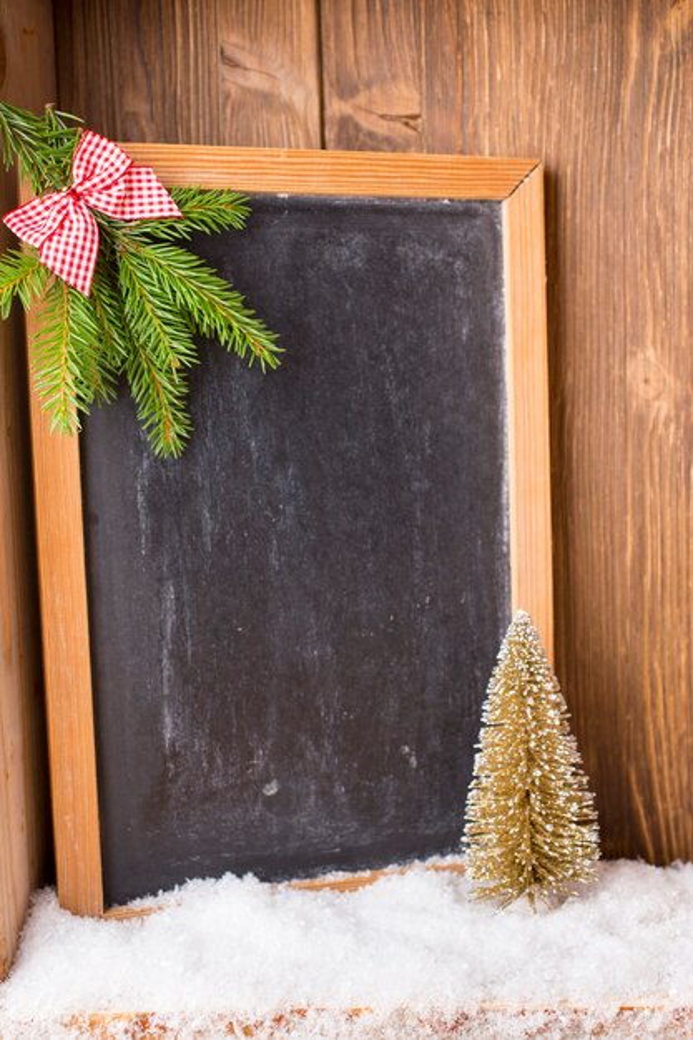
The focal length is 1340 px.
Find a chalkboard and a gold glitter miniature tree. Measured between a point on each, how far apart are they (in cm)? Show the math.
Chalkboard: pixel (309, 555), depth: about 50.0 cm
Gold glitter miniature tree: pixel (527, 784), depth: about 47.5 cm
Offset in the image plane: about 11.2 cm
Depth offset = 50.0 - 47.5 = 2.5 cm
Total distance = sqrt(offset in the image plane^2 + depth offset^2) = sqrt(11.2^2 + 2.5^2) = 11.5 cm
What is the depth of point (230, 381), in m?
0.488
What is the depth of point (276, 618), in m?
0.499
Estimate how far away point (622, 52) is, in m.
0.522
